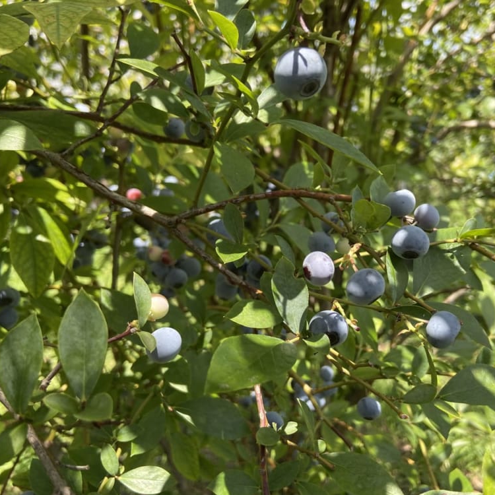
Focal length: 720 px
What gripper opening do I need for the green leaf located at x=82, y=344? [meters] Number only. 0.019
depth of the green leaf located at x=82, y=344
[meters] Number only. 0.288
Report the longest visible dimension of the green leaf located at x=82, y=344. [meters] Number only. 0.044
